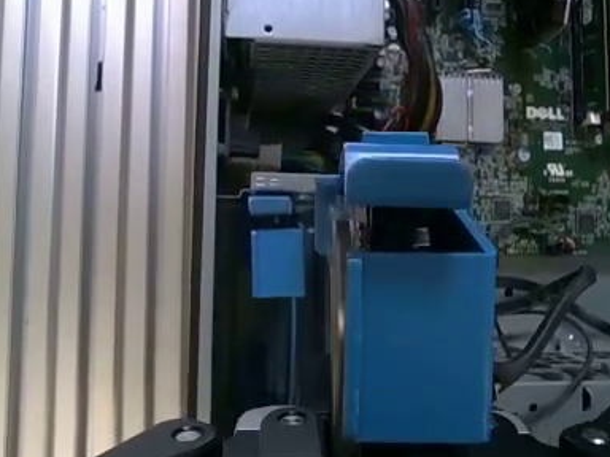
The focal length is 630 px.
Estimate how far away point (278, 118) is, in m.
0.379
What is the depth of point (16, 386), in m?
0.373
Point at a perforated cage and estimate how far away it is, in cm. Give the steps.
Location: (294, 75)
Opposite edges: (254, 74), (360, 77)
Apparent size = √((360 - 254)² + (77 - 74)²) = 106 px
Physical size ≈ 5.0 cm
Depth = focal length × physical size / apparent size = 630 × 5.0 / 106 = 29.7 cm
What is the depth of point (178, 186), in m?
0.402
